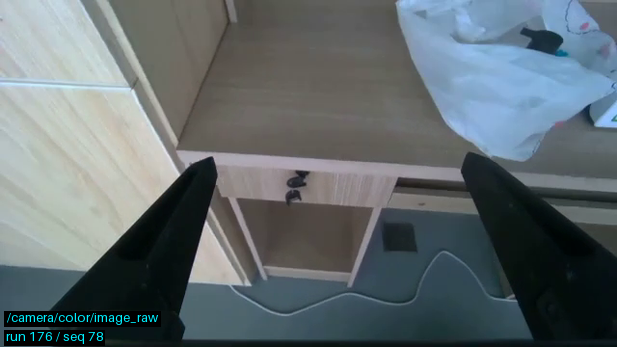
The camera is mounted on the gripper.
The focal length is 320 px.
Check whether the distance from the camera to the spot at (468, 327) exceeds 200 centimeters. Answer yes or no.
No
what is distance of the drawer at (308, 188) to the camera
About 49.0 centimeters
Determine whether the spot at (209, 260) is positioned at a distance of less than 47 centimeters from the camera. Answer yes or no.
No
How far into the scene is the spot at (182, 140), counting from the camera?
About 42.9 centimeters
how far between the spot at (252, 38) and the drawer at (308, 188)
About 29.3 centimeters
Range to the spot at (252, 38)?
About 56.6 centimeters
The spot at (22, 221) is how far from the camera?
About 62.3 centimeters
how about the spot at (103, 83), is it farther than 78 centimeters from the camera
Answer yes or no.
No
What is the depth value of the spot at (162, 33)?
About 37.0 centimeters
